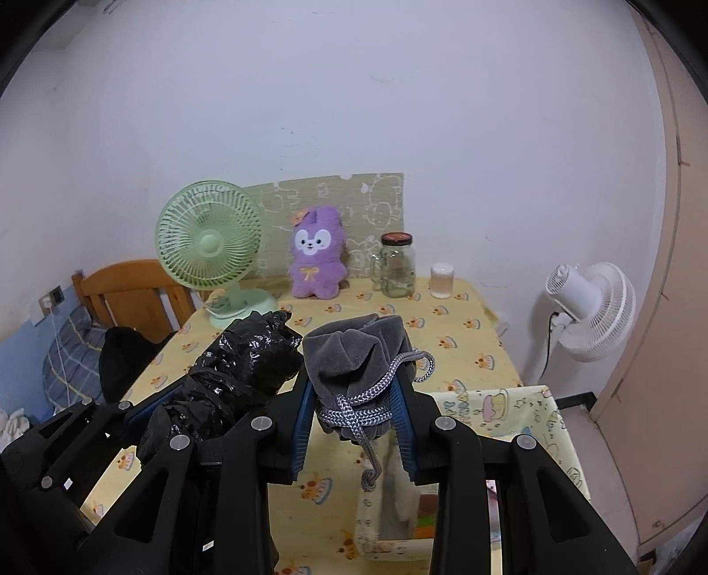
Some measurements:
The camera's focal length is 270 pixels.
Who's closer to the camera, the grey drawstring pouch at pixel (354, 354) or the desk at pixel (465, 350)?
The grey drawstring pouch

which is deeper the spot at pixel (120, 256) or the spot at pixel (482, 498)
The spot at pixel (120, 256)

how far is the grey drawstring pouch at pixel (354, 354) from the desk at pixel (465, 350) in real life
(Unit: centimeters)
Around 40.5 cm

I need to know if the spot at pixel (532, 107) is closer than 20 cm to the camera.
No

